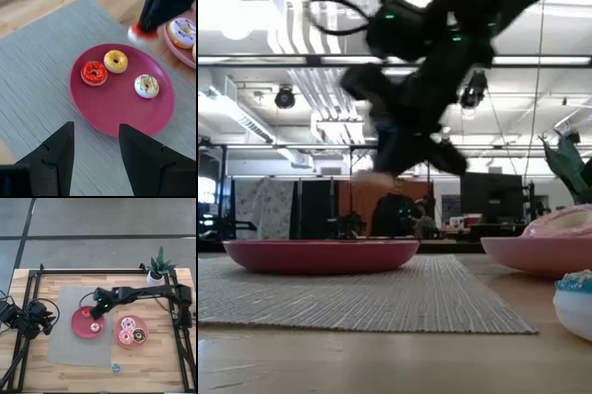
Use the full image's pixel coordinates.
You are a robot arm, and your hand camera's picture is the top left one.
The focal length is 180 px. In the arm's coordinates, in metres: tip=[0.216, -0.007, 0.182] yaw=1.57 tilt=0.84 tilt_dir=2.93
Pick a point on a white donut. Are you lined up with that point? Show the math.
White donut: pixel (146, 86)
Going straight down, the gripper lands at: (61, 166)
Offset right in the image ≈ 0.155 m
Offset up in the image ≈ 0.149 m
Image right, in the arm's axes = (cos(yaw), sin(yaw)) = (cos(1.57), sin(1.57)) = (0.001, 1.000)
Image up, in the arm's axes = (-sin(yaw), cos(yaw)) = (-1.000, 0.001)
Move = offset right * image right + offset up * image up = 0.155 * (0.001, 1.000) + 0.149 * (-1.000, 0.001) = (-0.149, 0.155) m
Goal = tip + move = (0.216, -0.007) + (-0.149, 0.155) = (0.067, 0.148) m
Length of the move = sqrt((-0.149)^2 + 0.155^2) = 0.215 m
Lined up (within 0.02 m)? 0.215 >= 0.02, so no
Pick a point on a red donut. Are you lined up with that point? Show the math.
Red donut: pixel (94, 73)
Going straight down, the gripper lands at: (61, 166)
Offset right in the image ≈ 0.053 m
Offset up in the image ≈ 0.173 m
Image right, in the arm's axes = (cos(yaw), sin(yaw)) = (cos(1.57), sin(1.57)) = (0.001, 1.000)
Image up, in the arm's axes = (-sin(yaw), cos(yaw)) = (-1.000, 0.001)
Move = offset right * image right + offset up * image up = 0.053 * (0.001, 1.000) + 0.173 * (-1.000, 0.001) = (-0.173, 0.053) m
Goal = tip + move = (0.216, -0.007) + (-0.173, 0.053) = (0.043, 0.046) m
Length of the move = sqrt((-0.173)^2 + 0.053^2) = 0.181 m
Lined up (within 0.02 m)? 0.181 >= 0.02, so no
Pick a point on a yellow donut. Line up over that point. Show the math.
Yellow donut: pixel (116, 61)
Going straight down, the gripper lands at: (61, 166)
Offset right in the image ≈ 0.099 m
Offset up in the image ≈ 0.205 m
Image right, in the arm's axes = (cos(yaw), sin(yaw)) = (cos(1.57), sin(1.57)) = (0.001, 1.000)
Image up, in the arm's axes = (-sin(yaw), cos(yaw)) = (-1.000, 0.001)
Move = offset right * image right + offset up * image up = 0.099 * (0.001, 1.000) + 0.205 * (-1.000, 0.001) = (-0.205, 0.099) m
Goal = tip + move = (0.216, -0.007) + (-0.205, 0.099) = (0.011, 0.092) m
Length of the move = sqrt((-0.205)^2 + 0.099^2) = 0.228 m
Lined up to begin with (within 0.02 m)? 0.228 >= 0.02, so no
